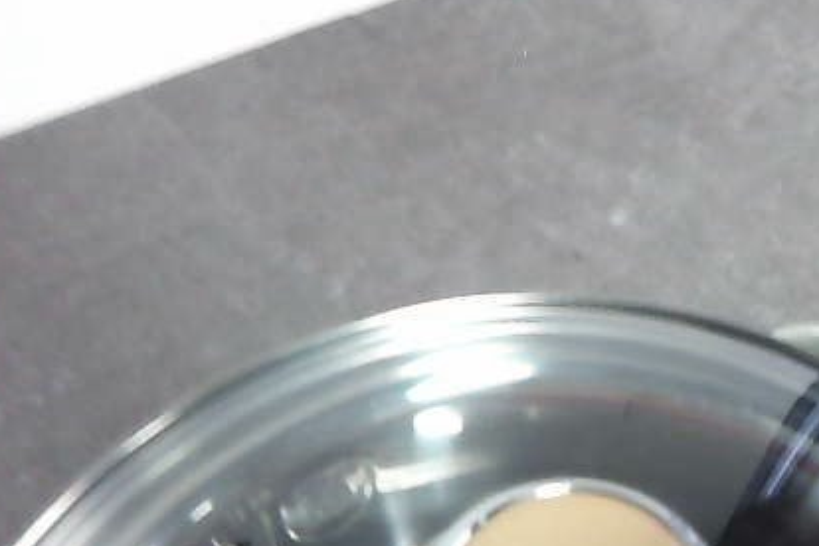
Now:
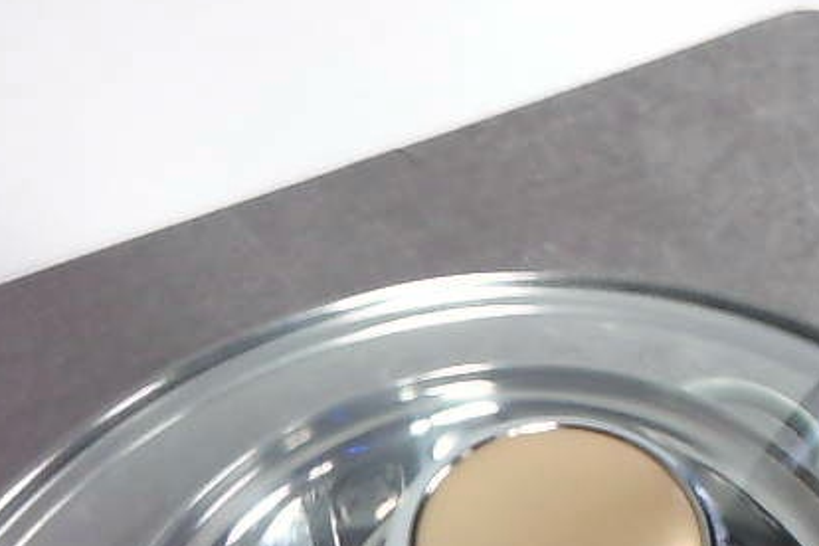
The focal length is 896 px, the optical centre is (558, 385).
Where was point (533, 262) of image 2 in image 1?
[520, 157]
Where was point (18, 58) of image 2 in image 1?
out of view
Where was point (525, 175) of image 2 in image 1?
[506, 48]
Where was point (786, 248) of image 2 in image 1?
out of view
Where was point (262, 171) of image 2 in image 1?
[180, 42]
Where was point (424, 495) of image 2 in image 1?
moved
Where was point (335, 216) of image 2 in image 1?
[274, 100]
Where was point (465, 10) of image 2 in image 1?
out of view
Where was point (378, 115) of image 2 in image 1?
out of view
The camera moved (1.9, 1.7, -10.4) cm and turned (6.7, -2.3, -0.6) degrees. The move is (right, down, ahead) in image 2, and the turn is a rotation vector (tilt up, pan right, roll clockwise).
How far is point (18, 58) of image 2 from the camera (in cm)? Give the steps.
Match in image 1: out of view, so can't triangulate
Depth by eye ≈ 56.4 cm
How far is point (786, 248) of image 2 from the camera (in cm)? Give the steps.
Match in image 1: out of view, so can't triangulate
Depth by eye ≈ 65.9 cm
